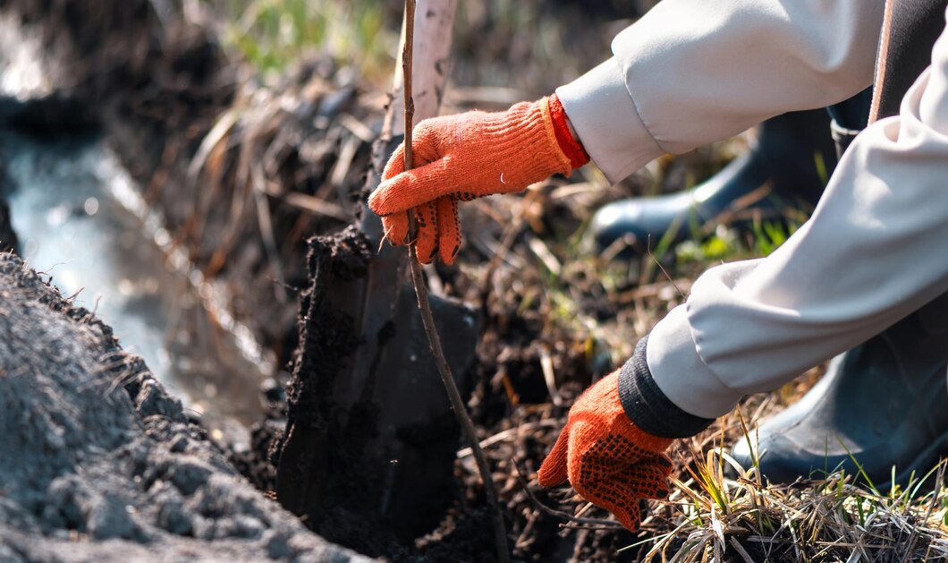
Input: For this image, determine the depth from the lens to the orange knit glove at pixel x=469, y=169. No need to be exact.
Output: 1088 millimeters
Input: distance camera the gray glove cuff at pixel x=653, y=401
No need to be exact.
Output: 1024 millimeters
